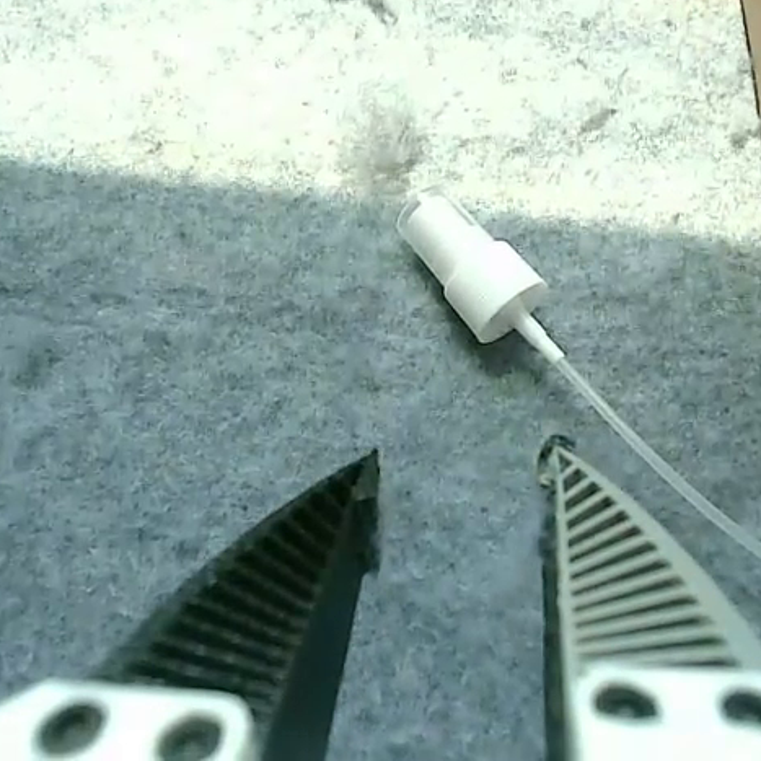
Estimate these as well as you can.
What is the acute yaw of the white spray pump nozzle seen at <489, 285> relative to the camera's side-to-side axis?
about 54°

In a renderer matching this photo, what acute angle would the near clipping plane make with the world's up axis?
about 72°

